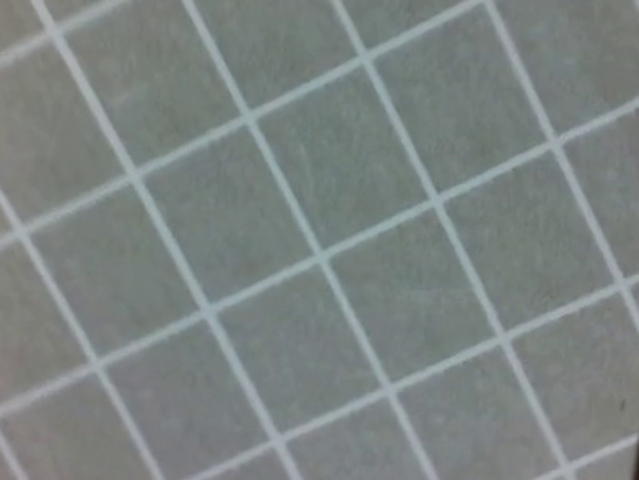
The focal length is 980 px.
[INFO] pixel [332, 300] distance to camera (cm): 33.2
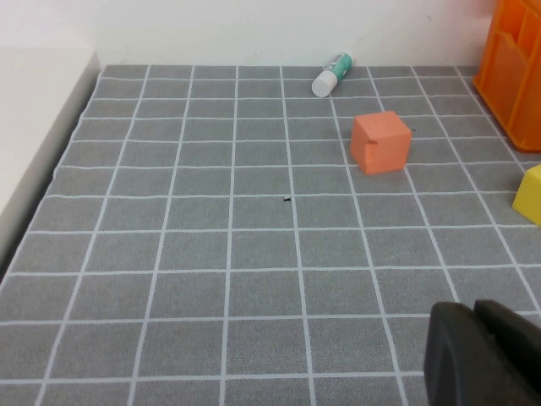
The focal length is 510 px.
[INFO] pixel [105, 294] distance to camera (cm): 33.1
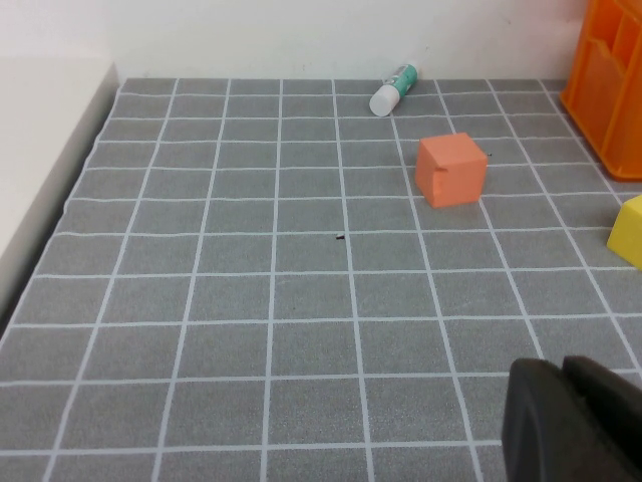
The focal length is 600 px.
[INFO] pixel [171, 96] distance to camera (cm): 55.6
